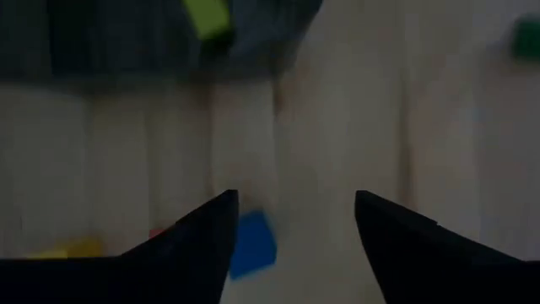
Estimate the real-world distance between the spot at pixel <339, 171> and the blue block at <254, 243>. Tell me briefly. Looks like 7.4 cm.
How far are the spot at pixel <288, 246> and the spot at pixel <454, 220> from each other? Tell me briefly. Around 11.2 cm, point to point.
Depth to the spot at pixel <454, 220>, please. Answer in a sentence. The camera is 18.3 cm from the spot at pixel <454, 220>.
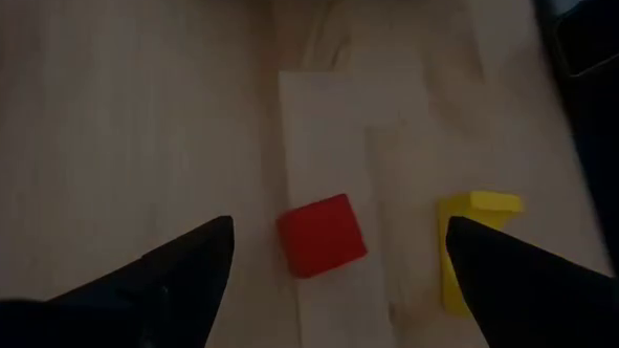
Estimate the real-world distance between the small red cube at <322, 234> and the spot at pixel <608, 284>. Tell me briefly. Looks like 10.0 cm.
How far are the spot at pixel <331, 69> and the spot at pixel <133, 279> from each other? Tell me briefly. Around 16.9 cm, point to point.
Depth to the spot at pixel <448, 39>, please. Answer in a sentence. The camera is 22.9 cm from the spot at pixel <448, 39>.
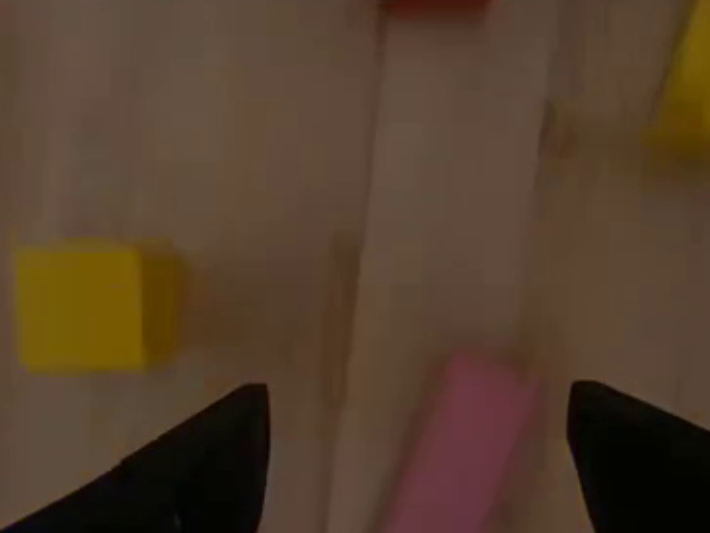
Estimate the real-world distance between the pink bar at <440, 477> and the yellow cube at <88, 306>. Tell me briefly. Looks like 10.3 cm.
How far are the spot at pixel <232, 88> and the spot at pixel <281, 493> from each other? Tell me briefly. Around 11.8 cm, point to point.
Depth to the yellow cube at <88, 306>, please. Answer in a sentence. The camera is 15.4 cm from the yellow cube at <88, 306>.
